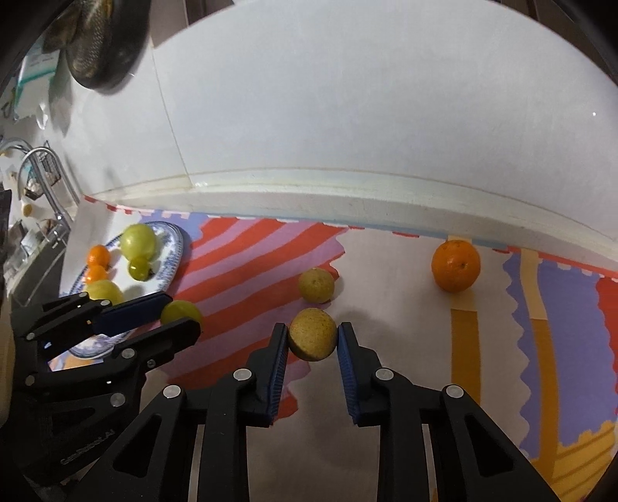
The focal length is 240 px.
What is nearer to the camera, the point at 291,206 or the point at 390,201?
the point at 390,201

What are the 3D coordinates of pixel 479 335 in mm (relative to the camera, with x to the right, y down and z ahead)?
(128, 54, 144)

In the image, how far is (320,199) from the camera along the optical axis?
22.4 cm

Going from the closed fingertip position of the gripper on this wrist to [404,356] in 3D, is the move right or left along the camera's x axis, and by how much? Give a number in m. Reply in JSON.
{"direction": "right", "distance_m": 0.062}

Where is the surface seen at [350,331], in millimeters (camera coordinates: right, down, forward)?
(18, 31, 109)

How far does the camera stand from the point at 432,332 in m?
0.154

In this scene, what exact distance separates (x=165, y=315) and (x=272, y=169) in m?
0.176

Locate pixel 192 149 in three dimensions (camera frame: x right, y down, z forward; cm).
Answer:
(-14.5, -14.0, 23.6)

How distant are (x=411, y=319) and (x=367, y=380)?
0.340 ft

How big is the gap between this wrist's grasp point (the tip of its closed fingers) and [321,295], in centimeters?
4.6

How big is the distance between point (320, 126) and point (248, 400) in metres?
0.205

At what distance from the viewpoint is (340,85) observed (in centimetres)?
15.1

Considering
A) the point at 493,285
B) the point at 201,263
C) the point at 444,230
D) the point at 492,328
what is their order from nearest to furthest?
1. the point at 492,328
2. the point at 493,285
3. the point at 444,230
4. the point at 201,263

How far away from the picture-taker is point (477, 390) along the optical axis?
0.117 meters

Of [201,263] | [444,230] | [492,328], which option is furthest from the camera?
[201,263]

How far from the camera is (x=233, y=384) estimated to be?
0.072 meters

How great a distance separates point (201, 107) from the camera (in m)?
0.191

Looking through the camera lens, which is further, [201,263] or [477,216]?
[201,263]

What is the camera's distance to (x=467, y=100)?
12.2 centimetres

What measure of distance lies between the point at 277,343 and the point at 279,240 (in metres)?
0.149

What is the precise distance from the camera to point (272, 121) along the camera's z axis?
0.191 meters

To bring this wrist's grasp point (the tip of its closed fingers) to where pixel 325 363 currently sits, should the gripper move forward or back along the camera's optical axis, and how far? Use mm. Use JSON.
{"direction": "forward", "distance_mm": 21}

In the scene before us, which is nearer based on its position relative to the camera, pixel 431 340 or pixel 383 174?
pixel 431 340

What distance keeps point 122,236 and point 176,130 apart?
0.473 ft

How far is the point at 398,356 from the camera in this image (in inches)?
5.76

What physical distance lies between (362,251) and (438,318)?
0.291 ft

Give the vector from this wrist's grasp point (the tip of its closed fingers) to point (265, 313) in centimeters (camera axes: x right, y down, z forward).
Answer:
(-3.8, 0.1, 5.3)
